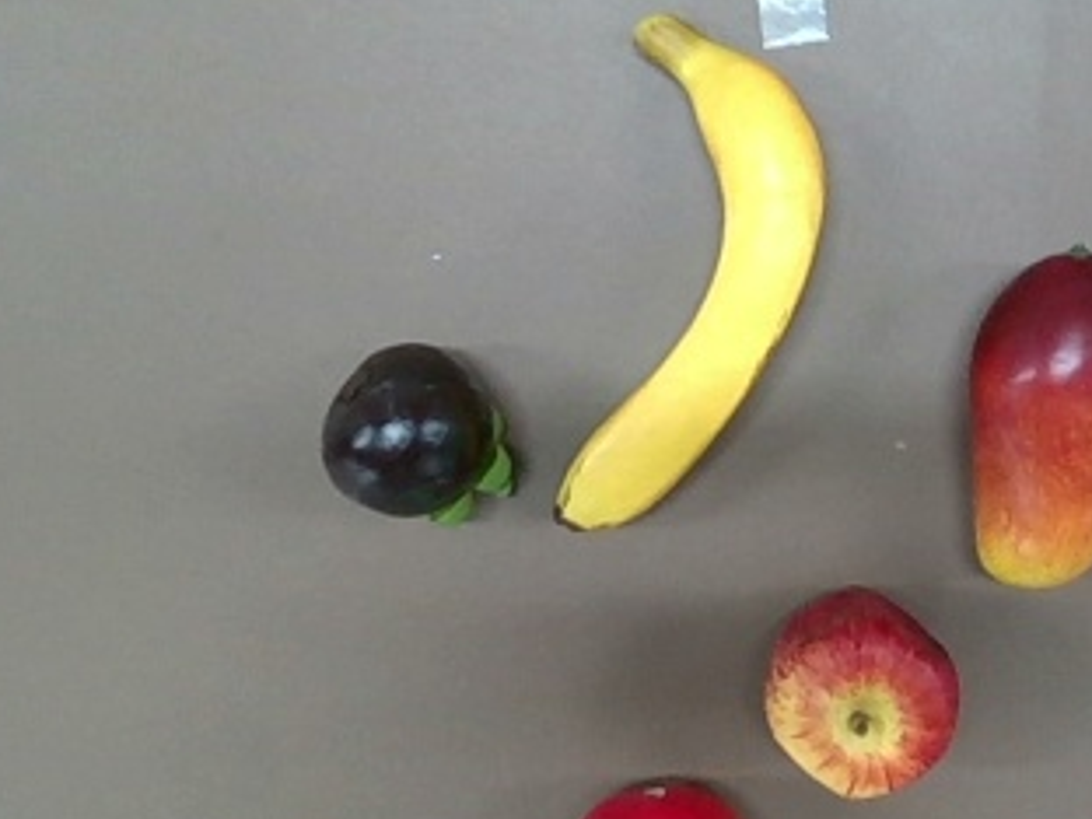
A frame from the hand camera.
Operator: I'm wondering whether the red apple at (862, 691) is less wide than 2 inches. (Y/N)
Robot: N
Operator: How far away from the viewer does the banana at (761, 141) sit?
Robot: Its depth is about 18.5 inches.
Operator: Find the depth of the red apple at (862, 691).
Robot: 18.6 inches from the camera.
